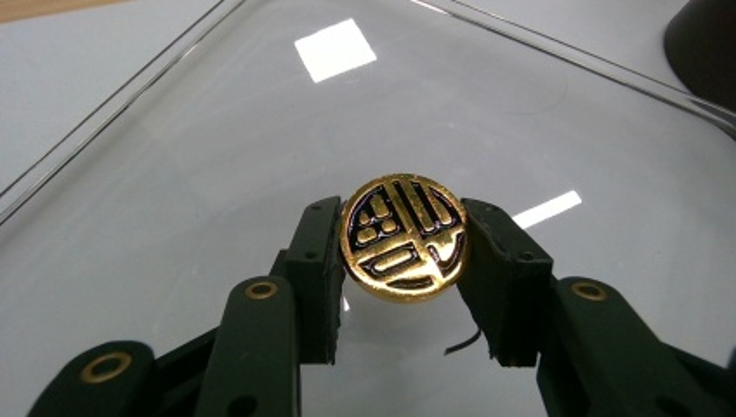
Estimate the extra distance from the camera to pixel <462, 21> compared with pixel <667, 197>. Roughly is fine. Answer in a sentence.
Answer: It's 4 centimetres farther away.
Work out how far pixel <655, 204> is from the camera's viewpoint. Roughly is fine. Tell me briefly.
Answer: Roughly 17 centimetres.
Between pixel <87, 129> and pixel <655, 204>, what's the distance? Roughly is fine. Answer in a sentence.
Answer: It comes to 27 centimetres.
what is distance between pixel <686, 225> and pixel <348, 35>
Roughly is fine. Answer in a sentence.
Answer: The distance is about 19 centimetres.
Estimate the camera's range to pixel <686, 225>. Roughly is fine. Tell me briefly.
Answer: Looks like 17 centimetres.
How much distance separates the camera from pixel <87, 129>? Roughly is fine. Tell me briefly.
Answer: 17 centimetres from the camera.
